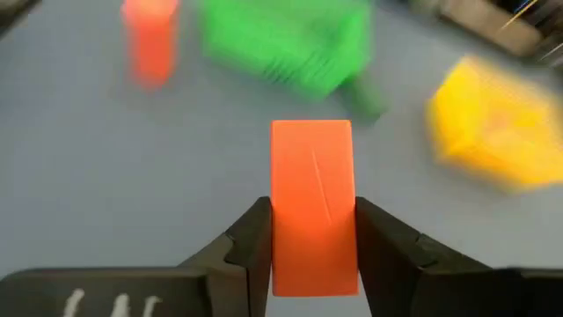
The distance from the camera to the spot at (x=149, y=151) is 20.0 centimetres.
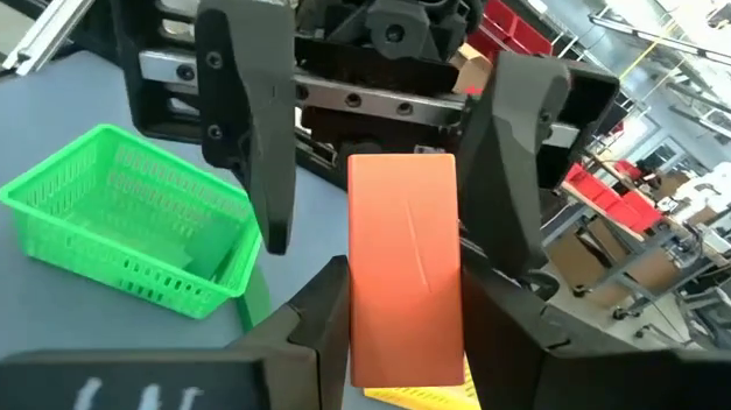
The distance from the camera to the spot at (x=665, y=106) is 397.1 centimetres.
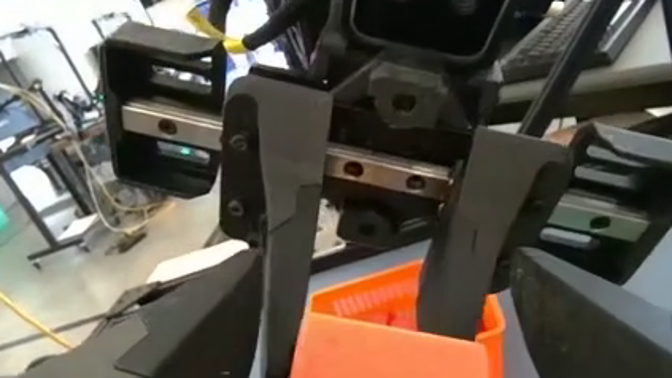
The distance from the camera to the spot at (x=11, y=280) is 411.5 centimetres.
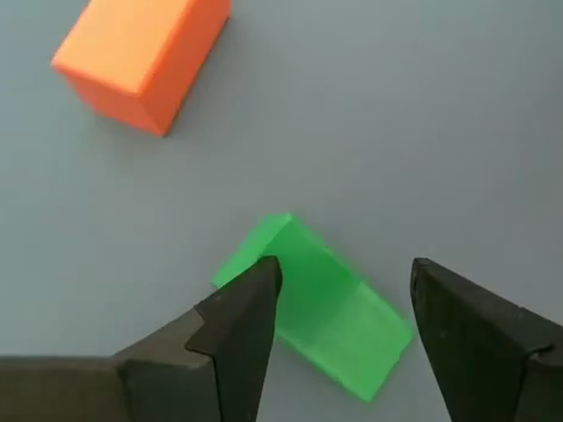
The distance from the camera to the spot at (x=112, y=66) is 11.6 centimetres.
